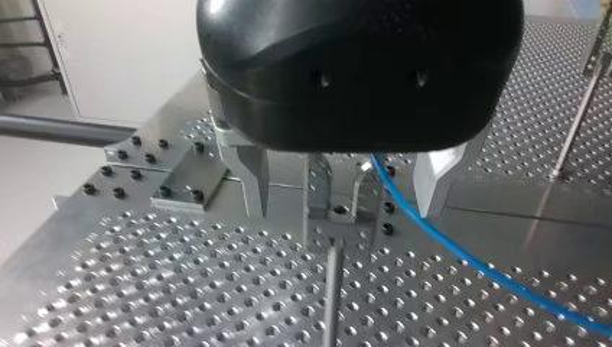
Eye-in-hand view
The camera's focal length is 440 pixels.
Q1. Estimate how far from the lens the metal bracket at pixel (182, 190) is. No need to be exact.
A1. approx. 40cm

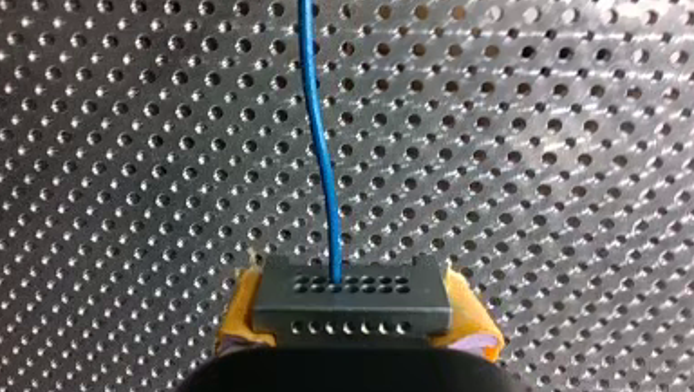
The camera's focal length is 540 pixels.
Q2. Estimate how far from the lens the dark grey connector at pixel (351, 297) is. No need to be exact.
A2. approx. 11cm

